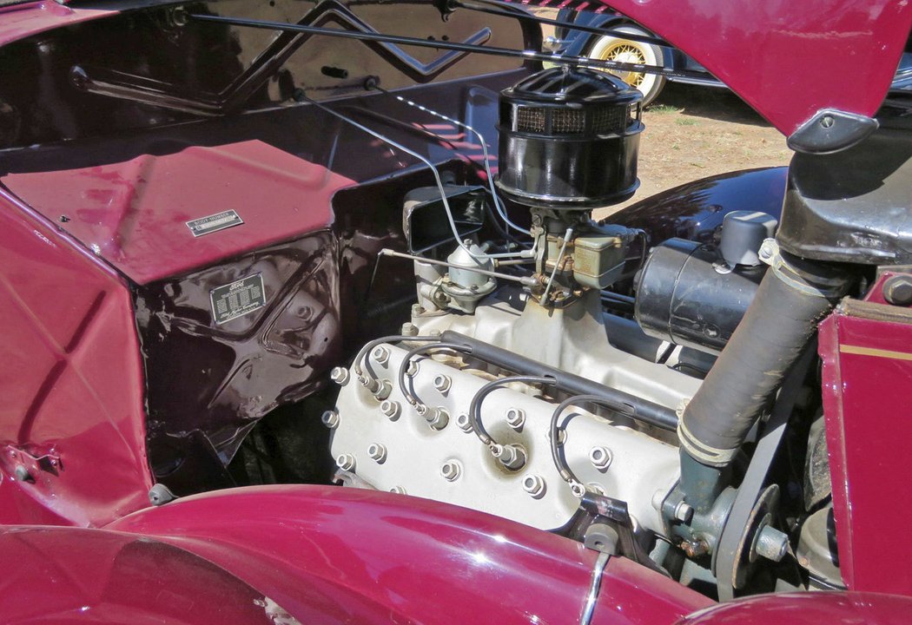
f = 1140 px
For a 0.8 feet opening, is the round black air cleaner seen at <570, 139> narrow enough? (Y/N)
Y
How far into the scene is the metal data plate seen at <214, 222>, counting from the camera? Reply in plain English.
The camera depth at the metal data plate seen at <214, 222> is 5.2 feet.
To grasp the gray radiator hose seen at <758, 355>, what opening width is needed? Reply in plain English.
From the image, the width of the gray radiator hose seen at <758, 355> is estimated at 0.2 feet.
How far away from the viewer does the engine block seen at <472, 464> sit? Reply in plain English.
Relative to the camera, the engine block seen at <472, 464> sits at a depth of 5.2 feet.
